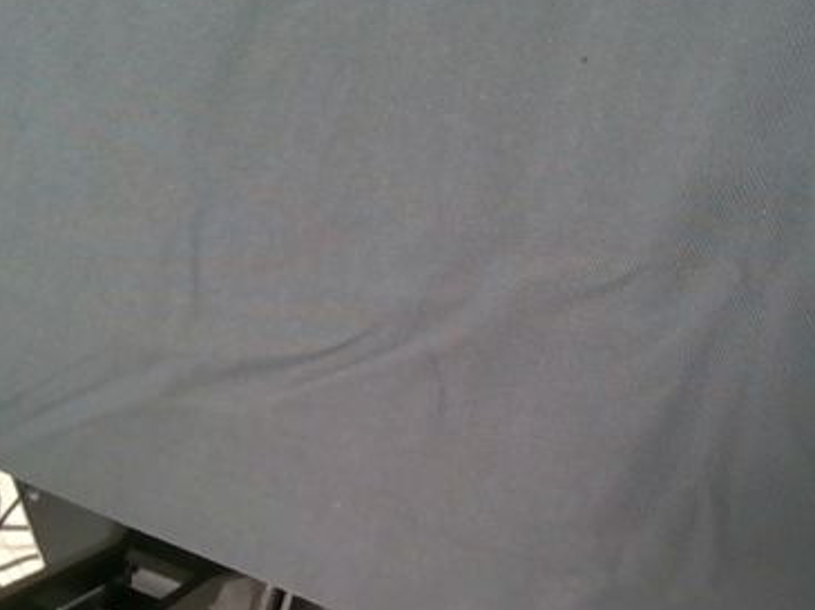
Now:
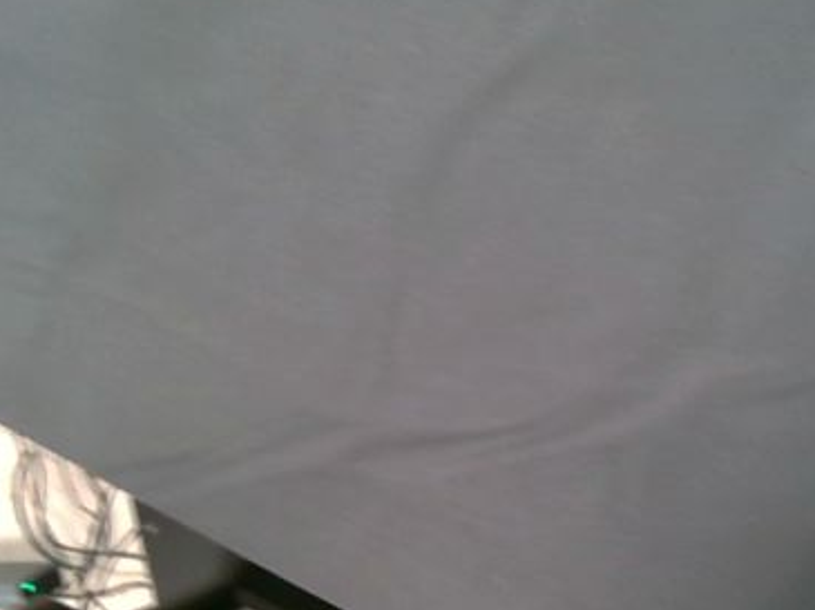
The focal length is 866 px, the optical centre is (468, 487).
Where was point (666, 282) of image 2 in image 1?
[469, 186]
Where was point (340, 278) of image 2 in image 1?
[139, 202]
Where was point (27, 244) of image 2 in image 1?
out of view
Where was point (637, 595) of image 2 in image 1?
[473, 508]
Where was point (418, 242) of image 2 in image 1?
[216, 159]
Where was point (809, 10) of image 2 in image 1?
out of view
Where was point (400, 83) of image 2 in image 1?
out of view
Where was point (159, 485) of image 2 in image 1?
out of view
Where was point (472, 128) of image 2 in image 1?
[256, 32]
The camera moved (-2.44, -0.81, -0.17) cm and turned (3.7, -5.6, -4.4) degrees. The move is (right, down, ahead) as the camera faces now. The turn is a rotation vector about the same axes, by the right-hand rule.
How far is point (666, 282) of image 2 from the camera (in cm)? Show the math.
Match in image 1: (469, 186)
Lens distortion: small
Without the rotation = (469, 186) rotated by (-3.7, 5.6, 4.4) degrees = (574, 250)
Disparity in x = 574 − 666 = -92 px
Pixels from centre = 574 − 468 = 106 px
Depth = (focal length × move right − pixels from centre × move ahead) ÷ disparity = (866 × (-2.44) − 106 × (-0.17)) ÷ (-92) = (-2113.04 − (-18.02)) ÷ (-92) = -2095.02 ÷ (-92) = 22.8 cm
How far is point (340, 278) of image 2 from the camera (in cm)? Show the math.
Match in image 1: (139, 202)
Lens distortion: small
Without the rotation = (139, 202) rotated by (-3.7, 5.6, 4.4) degrees = (257, 250)
Disparity in x = 257 − 340 = -83 px
Pixels from centre = 257 − 468 = -211 px
Depth = (focal length × move right − pixels from centre × move ahead) ÷ disparity = (866 × (-2.44) − (-211) × (-0.17)) ÷ (-83) = (-2113.04 − 35.87) ÷ (-83) = -2148.91 ÷ (-83) = 25.9 cm
